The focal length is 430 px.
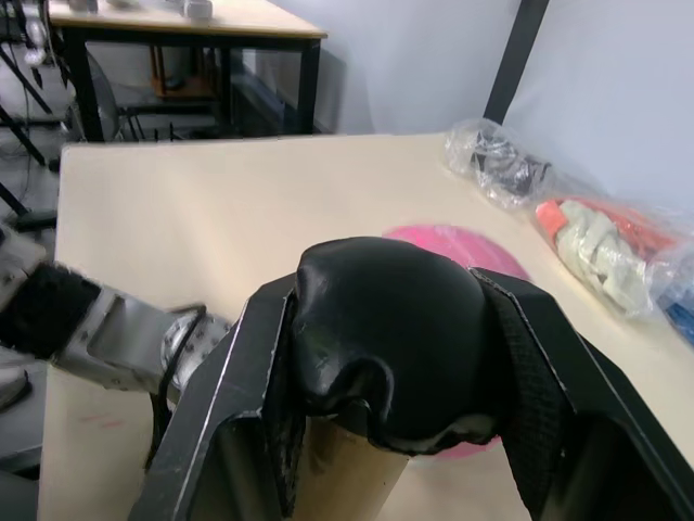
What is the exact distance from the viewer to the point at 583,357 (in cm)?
6.2

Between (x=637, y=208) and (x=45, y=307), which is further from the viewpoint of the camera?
(x=637, y=208)

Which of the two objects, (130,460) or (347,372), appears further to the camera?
(130,460)

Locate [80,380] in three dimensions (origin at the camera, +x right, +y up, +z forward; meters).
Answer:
(-0.228, -0.105, 0.359)

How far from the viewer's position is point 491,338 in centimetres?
7.3

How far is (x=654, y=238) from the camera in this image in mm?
610

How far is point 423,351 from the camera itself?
2.61 inches

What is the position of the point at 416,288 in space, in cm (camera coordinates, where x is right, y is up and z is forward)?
(1.2, -0.5, 7.3)

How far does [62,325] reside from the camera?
0.27 metres

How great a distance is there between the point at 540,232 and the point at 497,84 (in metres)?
0.61

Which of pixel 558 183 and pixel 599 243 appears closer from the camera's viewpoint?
pixel 599 243

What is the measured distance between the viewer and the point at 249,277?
0.50 metres

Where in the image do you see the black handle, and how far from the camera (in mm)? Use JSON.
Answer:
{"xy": [390, 335], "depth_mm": 66}

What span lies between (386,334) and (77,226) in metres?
0.59

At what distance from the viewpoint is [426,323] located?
6.9 centimetres

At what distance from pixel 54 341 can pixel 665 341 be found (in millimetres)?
632

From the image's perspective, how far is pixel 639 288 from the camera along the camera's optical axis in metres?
0.53
